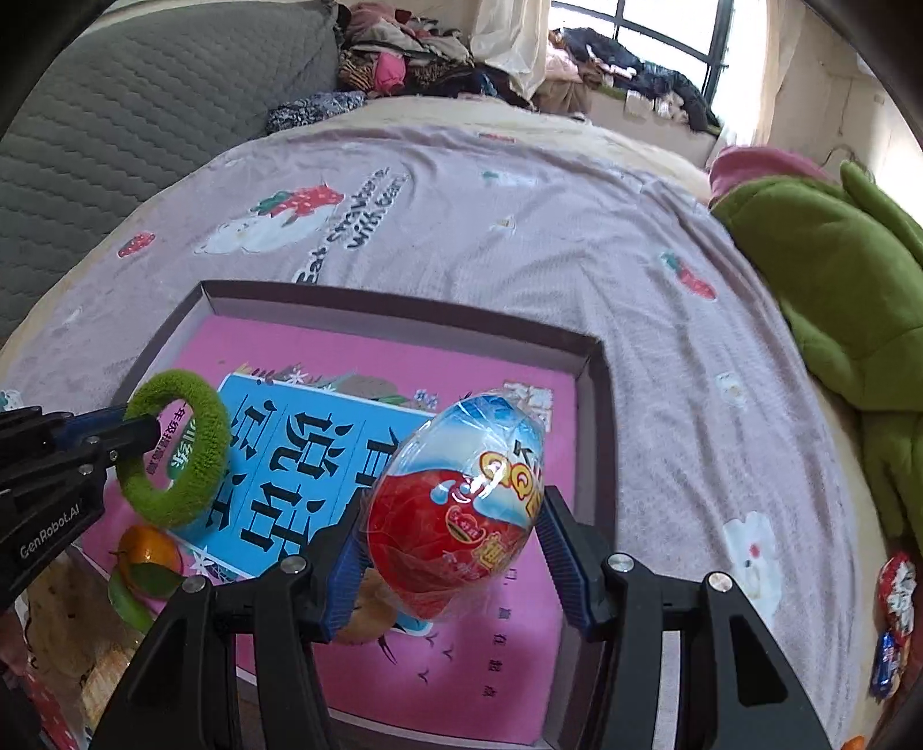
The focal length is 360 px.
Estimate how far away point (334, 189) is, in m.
0.354
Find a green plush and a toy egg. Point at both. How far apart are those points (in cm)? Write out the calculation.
Green plush: at (177, 506), depth ≈ 11.7 cm
Toy egg: at (453, 509), depth ≈ 8.1 cm
Offset across the image ≈ 12.6 cm
Depth offset = 11.7 - 8.1 = 3.6 cm
Distance = √(offset across the image² + depth offset²) = √(12.6² + 3.6²) = 13.1 cm
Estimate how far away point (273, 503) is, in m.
0.158
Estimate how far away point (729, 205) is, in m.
0.368
